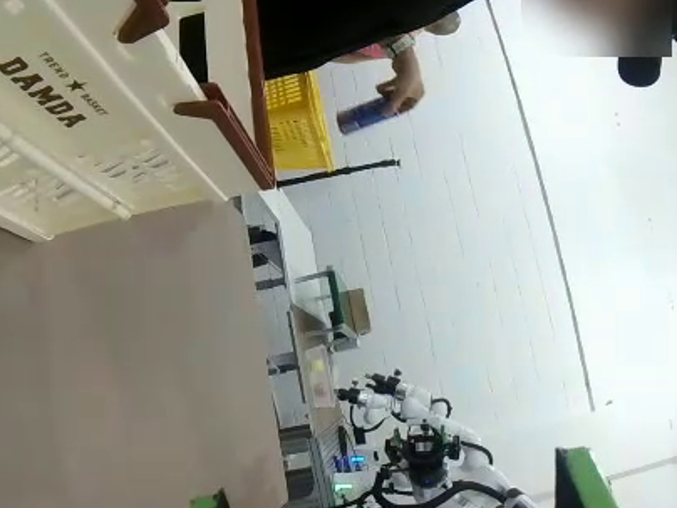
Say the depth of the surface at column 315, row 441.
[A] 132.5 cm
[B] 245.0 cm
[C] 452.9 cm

B

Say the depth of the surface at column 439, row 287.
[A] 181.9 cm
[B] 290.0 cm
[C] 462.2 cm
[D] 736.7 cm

C

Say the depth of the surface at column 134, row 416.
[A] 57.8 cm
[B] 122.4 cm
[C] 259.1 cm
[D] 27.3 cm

A

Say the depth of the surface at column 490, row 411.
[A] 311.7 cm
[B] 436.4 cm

B

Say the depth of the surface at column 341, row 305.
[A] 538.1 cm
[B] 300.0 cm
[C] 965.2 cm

B

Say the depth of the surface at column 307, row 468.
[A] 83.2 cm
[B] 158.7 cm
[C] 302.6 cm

C

